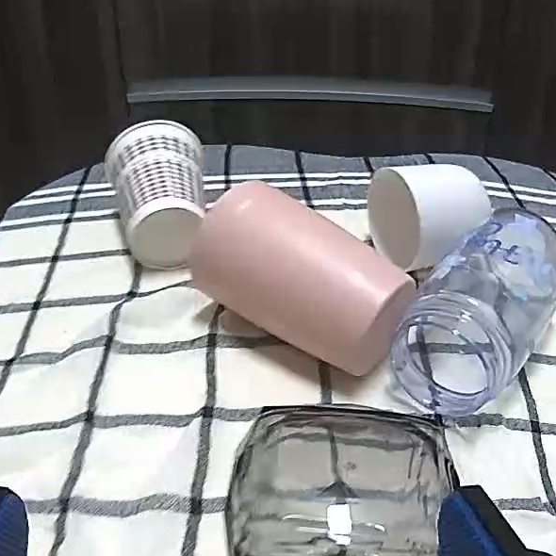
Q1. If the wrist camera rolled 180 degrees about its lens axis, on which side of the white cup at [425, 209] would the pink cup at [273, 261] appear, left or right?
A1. right

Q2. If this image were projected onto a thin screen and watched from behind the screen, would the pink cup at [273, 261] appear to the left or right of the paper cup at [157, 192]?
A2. left

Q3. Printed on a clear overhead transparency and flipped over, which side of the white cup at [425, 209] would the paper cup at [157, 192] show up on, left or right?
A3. right

